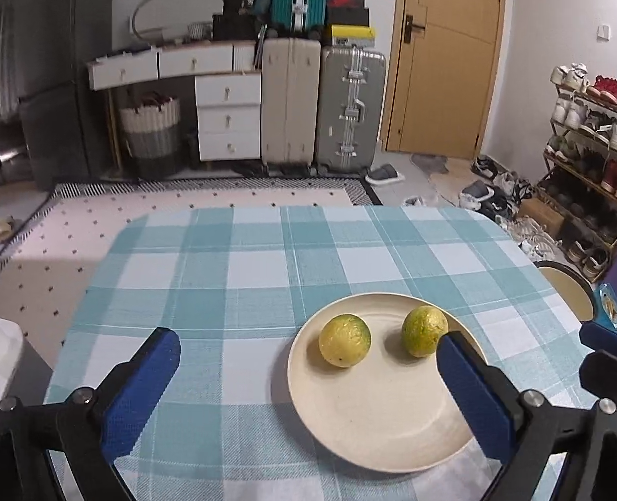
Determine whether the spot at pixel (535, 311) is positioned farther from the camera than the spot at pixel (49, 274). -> No
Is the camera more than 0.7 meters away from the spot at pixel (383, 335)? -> No
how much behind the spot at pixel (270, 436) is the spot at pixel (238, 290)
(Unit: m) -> 0.154
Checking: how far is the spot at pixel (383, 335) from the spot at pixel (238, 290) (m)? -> 0.198
